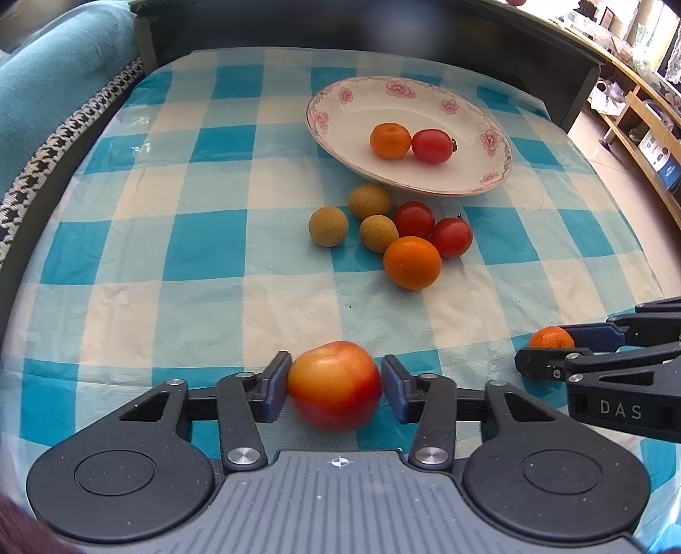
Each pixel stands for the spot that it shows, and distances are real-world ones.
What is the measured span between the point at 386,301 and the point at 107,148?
29.8 cm

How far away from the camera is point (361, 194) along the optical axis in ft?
0.686

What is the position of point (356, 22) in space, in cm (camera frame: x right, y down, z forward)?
(1.9, -30.5, 27.0)

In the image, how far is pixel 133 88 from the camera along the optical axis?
0.969 feet

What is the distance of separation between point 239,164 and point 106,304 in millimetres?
152

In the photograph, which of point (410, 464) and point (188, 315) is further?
point (188, 315)

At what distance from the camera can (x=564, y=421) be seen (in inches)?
2.50

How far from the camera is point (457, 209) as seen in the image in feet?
0.787

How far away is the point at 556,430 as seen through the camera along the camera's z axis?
0.199 feet

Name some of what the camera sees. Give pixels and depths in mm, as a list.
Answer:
- round red-and-yellow apple (335, 386): 122 mm

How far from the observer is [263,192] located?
0.228 m

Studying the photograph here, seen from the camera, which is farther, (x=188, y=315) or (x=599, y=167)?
(x=599, y=167)

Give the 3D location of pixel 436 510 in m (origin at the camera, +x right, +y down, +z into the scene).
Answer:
(0.017, 0.039, 0.045)

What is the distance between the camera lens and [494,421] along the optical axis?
0.243 feet

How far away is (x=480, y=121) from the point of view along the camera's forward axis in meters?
0.265

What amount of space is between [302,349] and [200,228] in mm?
113

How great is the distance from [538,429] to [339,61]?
0.399m

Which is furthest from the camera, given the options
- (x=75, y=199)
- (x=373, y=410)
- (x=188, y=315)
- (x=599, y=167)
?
(x=599, y=167)
